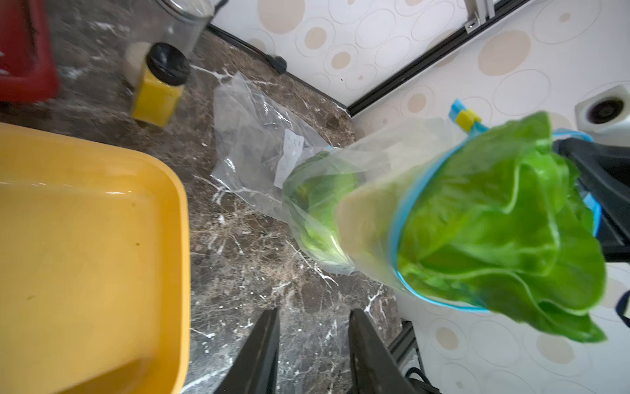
What about the small jar at column 167, row 67, within 7.6 inches of the jaw tips? Write 1 for yes and 0 for no. 0
